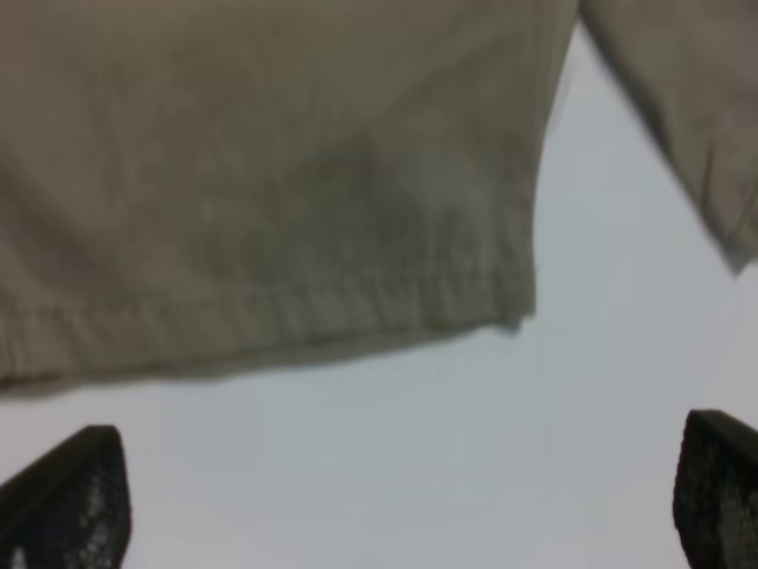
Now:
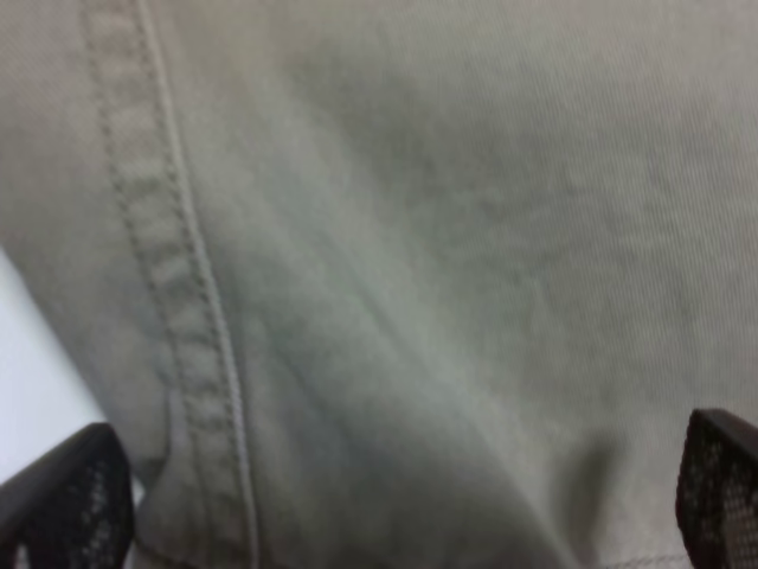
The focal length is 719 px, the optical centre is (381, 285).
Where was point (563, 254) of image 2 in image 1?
[164, 78]
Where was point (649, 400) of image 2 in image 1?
[243, 157]
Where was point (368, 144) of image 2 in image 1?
[25, 30]
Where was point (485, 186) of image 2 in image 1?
[104, 44]
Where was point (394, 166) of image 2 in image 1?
[45, 41]
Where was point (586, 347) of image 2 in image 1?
[196, 132]
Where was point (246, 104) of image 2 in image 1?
out of view
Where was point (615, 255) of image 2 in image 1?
[195, 73]
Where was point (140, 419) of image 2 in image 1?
out of view
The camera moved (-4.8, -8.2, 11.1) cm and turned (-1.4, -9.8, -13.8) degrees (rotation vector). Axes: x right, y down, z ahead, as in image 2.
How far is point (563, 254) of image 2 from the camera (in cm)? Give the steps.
Same point in image 1: (164, 78)
Lens distortion: small
With the camera's turn undone = (164, 78) rotated by (1.4, 9.8, 13.8) degrees = (346, 35)
Shift in y = 35 - 254 = -219 px
Pixels from centre = 35 - 285 = -250 px
Depth = (focal length * move down - pixels from centre * move ahead) / shift = (719 * (-8.2) - (-250) * 11.1) / (-219) = (-5895.8 - (-2775)) / (-219) = -3120.8 / (-219) = 14.3 cm
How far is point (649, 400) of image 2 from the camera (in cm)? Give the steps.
Same point in image 1: (243, 157)
Lens distortion: small
With the camera's turn undone = (243, 157) rotated by (1.4, 9.8, 13.8) degrees = (402, 127)
Shift in y = 127 - 400 = -273 px
Pixels from centre = 127 - 285 = -158 px
Depth = (focal length * move down - pixels from centre * move ahead) / shift = (719 * (-8.2) - (-158) * 11.1) / (-273) = (-5895.8 - (-1753.8)) / (-273) = -4142 / (-273) = 15.2 cm
